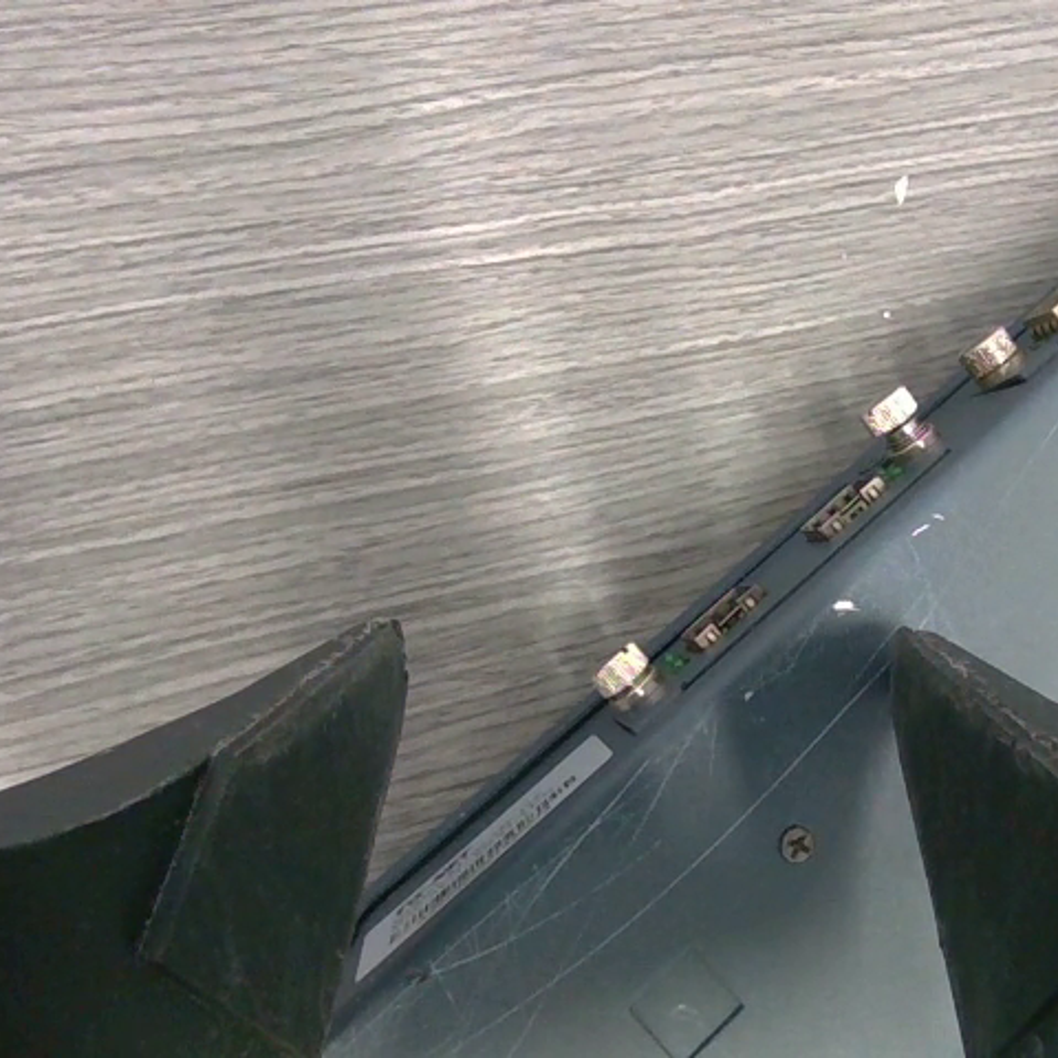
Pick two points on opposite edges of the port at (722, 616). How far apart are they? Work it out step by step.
True size: about 1.7 cm
Opposite edges: (688, 648), (757, 586)
Size in the image = sqrt((757 - 688)^2 + (648 - 586)^2) = 93 px
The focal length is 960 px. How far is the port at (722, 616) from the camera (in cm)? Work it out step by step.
Distance = focal length * true size / size in the image = 960 * 1.7 / 93 = 17.5 cm
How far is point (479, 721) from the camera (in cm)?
18.0
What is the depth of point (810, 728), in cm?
15.0
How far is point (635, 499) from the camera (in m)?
0.189
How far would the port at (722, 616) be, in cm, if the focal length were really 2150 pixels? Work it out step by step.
Distance = focal length * true size / size in the image = 2150 * 1.7 / 93 = 39.3 cm
